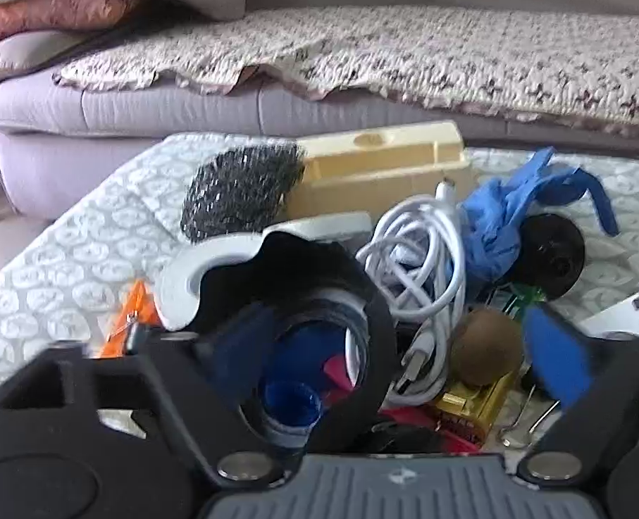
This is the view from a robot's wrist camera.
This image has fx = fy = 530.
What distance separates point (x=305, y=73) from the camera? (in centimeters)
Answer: 60.8 centimeters.
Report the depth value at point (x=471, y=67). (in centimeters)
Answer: 56.3 centimeters.
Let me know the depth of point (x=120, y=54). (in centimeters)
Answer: 77.0 centimeters.
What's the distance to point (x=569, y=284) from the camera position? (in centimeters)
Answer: 18.2 centimeters.
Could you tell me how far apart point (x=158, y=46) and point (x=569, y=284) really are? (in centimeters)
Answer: 80.5 centimeters.
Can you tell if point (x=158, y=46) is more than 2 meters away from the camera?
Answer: Nope.
